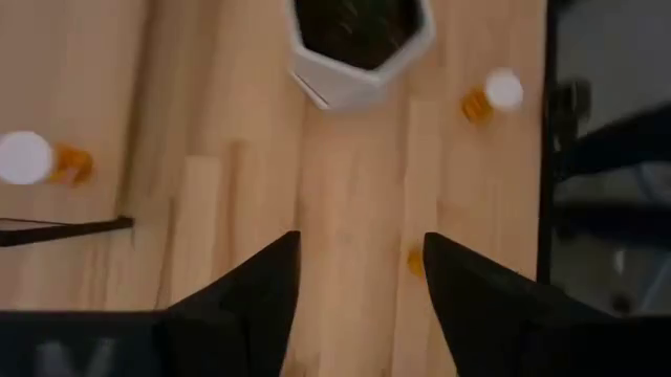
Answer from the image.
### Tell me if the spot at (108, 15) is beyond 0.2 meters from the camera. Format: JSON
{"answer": true}

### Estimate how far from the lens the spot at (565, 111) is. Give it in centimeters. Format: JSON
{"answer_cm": 43.8}

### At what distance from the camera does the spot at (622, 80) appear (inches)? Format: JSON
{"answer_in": 19.8}

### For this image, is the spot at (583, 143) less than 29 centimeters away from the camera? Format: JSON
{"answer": false}

